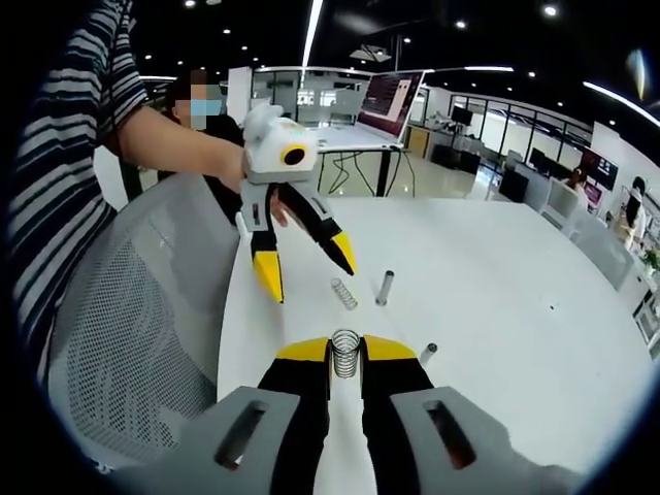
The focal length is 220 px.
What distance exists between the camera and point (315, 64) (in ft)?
12.778

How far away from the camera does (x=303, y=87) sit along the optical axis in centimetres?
408.1

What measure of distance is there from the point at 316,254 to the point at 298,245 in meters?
0.041

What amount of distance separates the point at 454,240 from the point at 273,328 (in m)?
0.422

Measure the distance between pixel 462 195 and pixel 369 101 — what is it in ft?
9.341

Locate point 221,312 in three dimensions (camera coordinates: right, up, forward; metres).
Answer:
(-0.177, -0.105, 0.285)

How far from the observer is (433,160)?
435.8 centimetres

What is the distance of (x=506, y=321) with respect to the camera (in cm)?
26.6

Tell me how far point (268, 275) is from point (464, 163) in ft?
17.228

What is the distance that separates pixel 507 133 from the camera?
3448 millimetres

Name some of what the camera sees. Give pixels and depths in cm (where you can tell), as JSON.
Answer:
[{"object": "screen", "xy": [390, 98], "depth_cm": 57.2}, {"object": "grey mesh chair", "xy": [134, 330]}]

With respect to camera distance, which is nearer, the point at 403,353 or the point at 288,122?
the point at 403,353

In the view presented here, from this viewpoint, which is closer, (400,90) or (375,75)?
(400,90)

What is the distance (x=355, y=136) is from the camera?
611 millimetres

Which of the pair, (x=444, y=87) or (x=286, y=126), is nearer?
(x=286, y=126)

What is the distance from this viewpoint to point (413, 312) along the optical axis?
0.289 meters

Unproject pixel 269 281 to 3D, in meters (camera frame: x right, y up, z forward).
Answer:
(-0.055, -0.030, 0.167)

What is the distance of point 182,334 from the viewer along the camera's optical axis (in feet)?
0.656
